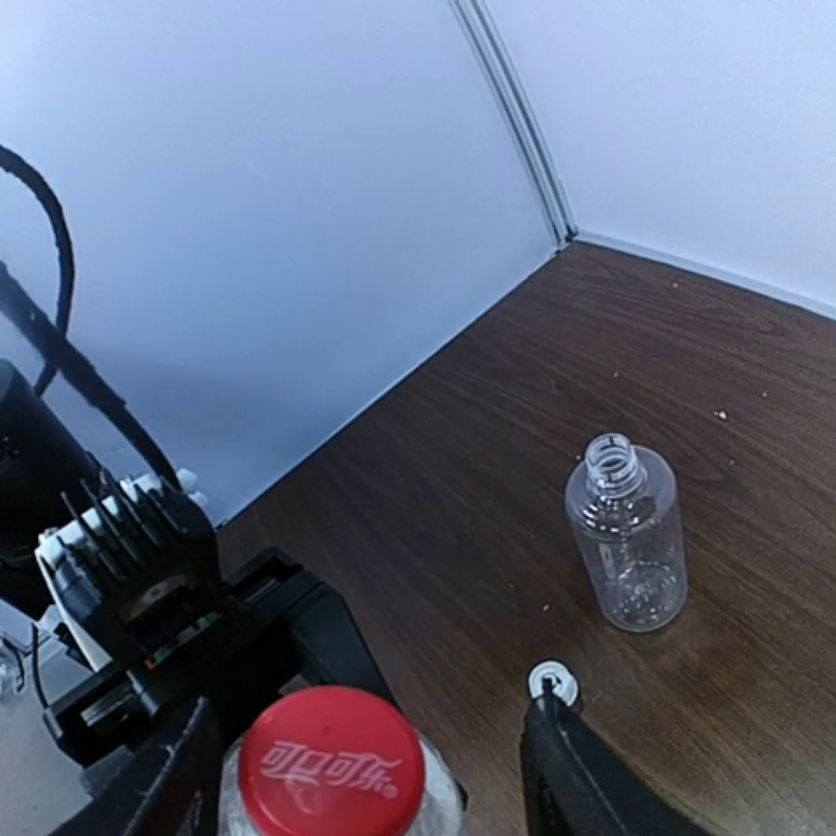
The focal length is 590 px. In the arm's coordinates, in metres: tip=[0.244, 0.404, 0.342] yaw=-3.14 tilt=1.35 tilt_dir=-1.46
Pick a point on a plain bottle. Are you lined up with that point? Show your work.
Plain bottle: at (627, 533)
Going straight down, the gripper lands at: (371, 731)
Offset right in the image ≈ 0.064 m
Offset up in the image ≈ 0.159 m
Image right, in the arm's axes = (cos(yaw), sin(yaw)) = (cos(-3.14), sin(-3.14)) = (-1.000, -0.002)
Image up, in the arm's axes = (-sin(yaw), cos(yaw)) = (0.002, -1.000)
Move = offset right * image right + offset up * image up = 0.064 * (-1.000, -0.002) + 0.159 * (0.002, -1.000) = (-0.064, -0.159) m
Goal = tip + move = (0.244, 0.404) + (-0.064, -0.159) = (0.180, 0.245) m
Distance to move = sqrt((-0.064)^2 + (-0.159)^2) = 0.171 m
Lined up (within 0.02 m)? 0.171 >= 0.02, so no
